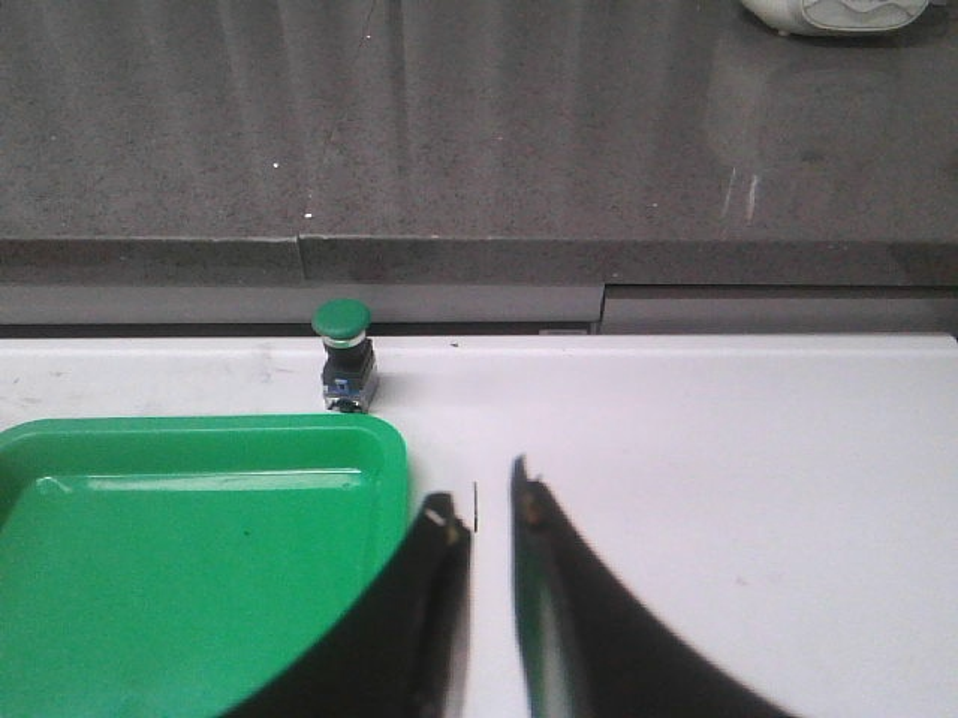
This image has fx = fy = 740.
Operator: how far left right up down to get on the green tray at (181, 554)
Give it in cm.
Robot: left 17.4; down 19.4
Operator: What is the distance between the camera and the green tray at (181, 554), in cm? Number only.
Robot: 42.8
